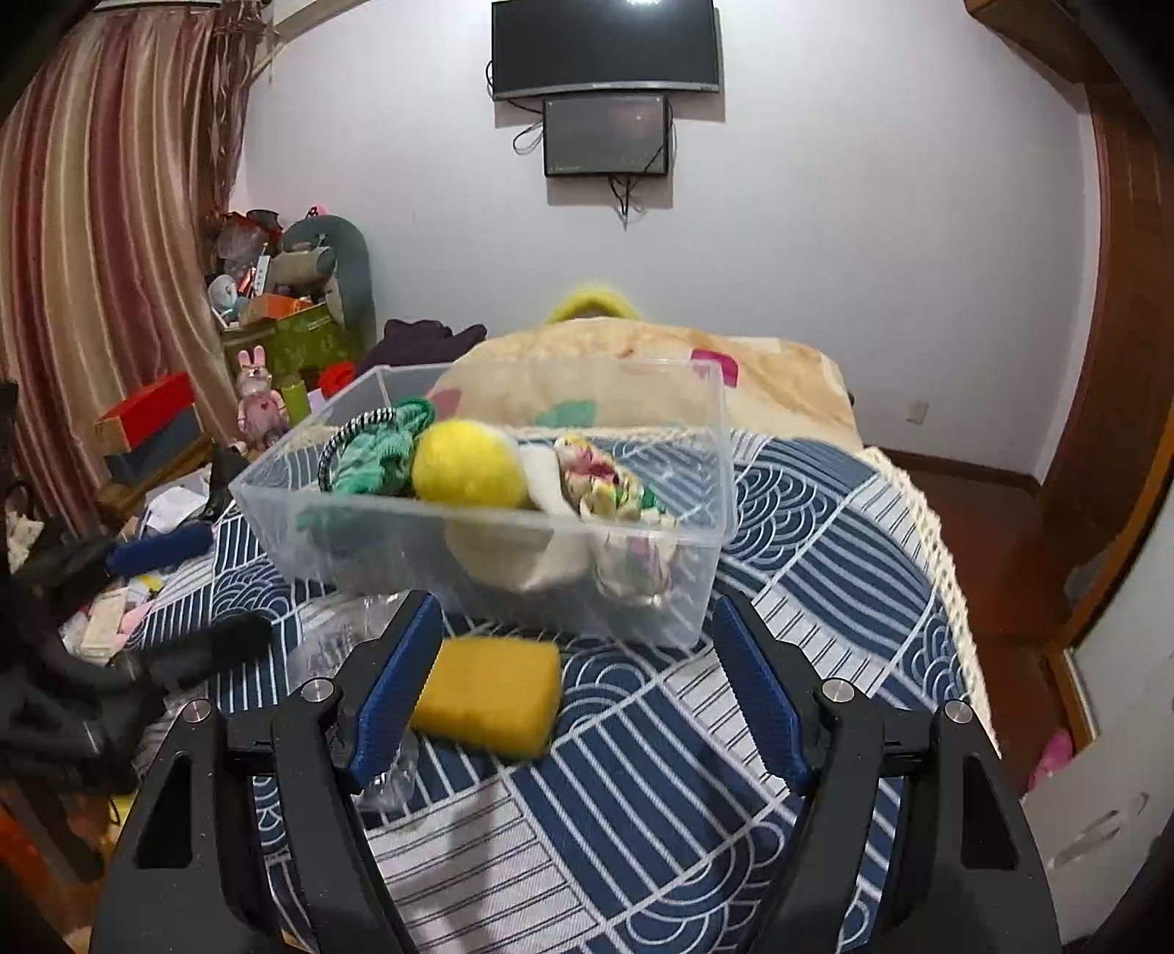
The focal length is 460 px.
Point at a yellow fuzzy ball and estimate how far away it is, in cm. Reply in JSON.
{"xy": [462, 465], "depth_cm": 16.4}
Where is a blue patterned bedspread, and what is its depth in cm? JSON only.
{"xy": [646, 836], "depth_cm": 12.3}
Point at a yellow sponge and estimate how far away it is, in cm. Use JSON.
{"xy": [491, 693], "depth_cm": 14.6}
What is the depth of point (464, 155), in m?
1.244
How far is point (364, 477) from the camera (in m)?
0.198
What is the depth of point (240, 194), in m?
1.350
